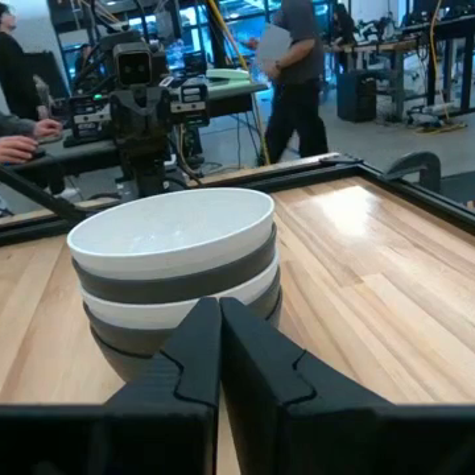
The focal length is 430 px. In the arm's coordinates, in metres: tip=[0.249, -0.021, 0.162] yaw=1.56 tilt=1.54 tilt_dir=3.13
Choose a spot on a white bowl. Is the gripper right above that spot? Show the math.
White bowl: at (173, 235)
Where the gripper would land: below the picture
Error right in the picture ~ -0.031 m
Error up in the picture ~ 0.252 m
Picture right, in the arm's axes = (cos(yaw), sin(yaw)) = (cos(1.56), sin(1.56)) = (0.011, 1.000)
Picture up, in the arm's axes = (-sin(yaw), cos(yaw)) = (-1.000, 0.011)
Move = error right * picture right + error up * picture up = -0.031 * (0.011, 1.000) + 0.252 * (-1.000, 0.011) = (-0.252, -0.028) m
New position = tip + move = (0.249, -0.021) + (-0.252, -0.028) = (-0.003, -0.049) m
Distance to move = sqrt((-0.252)**2 + (-0.028)**2) = 0.254 m
Lined up (within 0.02 m)? 0.254 >= 0.02, so no
